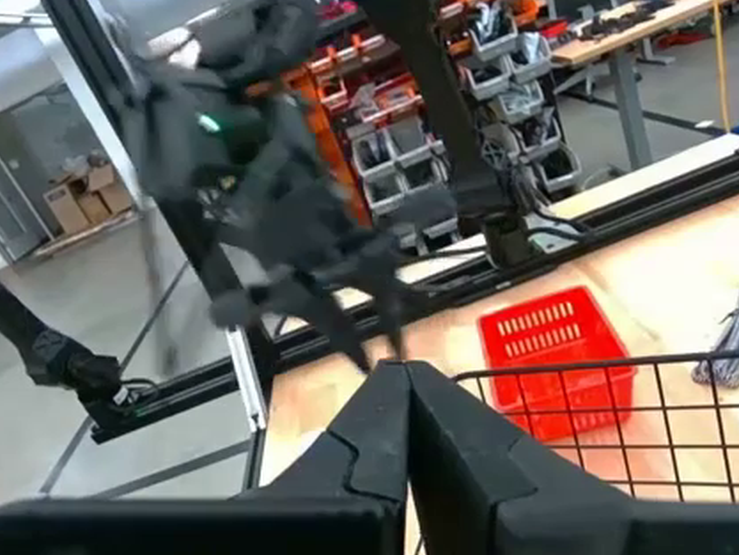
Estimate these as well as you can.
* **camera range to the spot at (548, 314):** 59.5 centimetres
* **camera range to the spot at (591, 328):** 56.8 centimetres
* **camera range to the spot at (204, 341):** 294.3 centimetres
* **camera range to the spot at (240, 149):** 35.4 centimetres
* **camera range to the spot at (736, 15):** 452.9 centimetres
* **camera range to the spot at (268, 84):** 37.9 centimetres
